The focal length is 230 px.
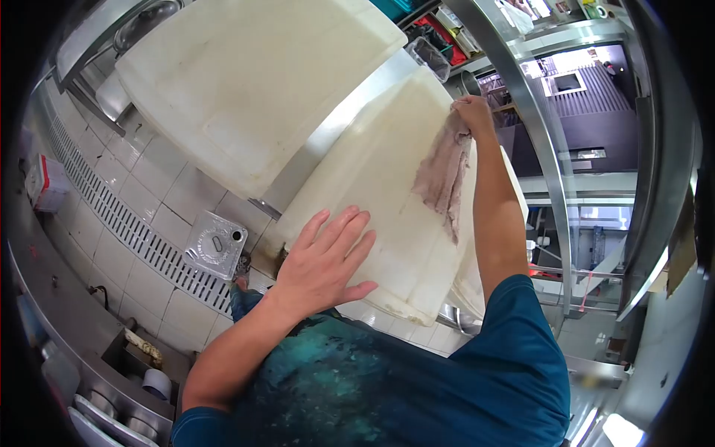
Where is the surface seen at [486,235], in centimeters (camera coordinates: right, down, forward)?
(18.6, 2.1, 30.8)

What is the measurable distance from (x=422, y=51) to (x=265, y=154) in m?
1.793

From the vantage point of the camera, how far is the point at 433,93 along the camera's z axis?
15.68 inches

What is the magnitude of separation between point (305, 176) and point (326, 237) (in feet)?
0.857

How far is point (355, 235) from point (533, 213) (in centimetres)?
432.8

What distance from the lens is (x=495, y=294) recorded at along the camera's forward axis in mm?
249

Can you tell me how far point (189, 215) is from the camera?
93.6cm

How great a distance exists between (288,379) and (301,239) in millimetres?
176

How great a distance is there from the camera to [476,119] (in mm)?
357

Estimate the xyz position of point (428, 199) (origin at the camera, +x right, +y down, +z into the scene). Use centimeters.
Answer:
(11.2, -3.7, 38.0)

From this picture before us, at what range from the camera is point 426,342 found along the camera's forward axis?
1.953 meters

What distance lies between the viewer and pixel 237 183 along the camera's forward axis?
0.770 ft

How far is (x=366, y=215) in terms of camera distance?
0.296 meters

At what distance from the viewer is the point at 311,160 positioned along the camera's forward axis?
0.491 meters

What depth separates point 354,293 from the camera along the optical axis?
0.978 feet

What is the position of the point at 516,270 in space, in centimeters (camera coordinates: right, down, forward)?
(22.0, 7.1, 26.9)
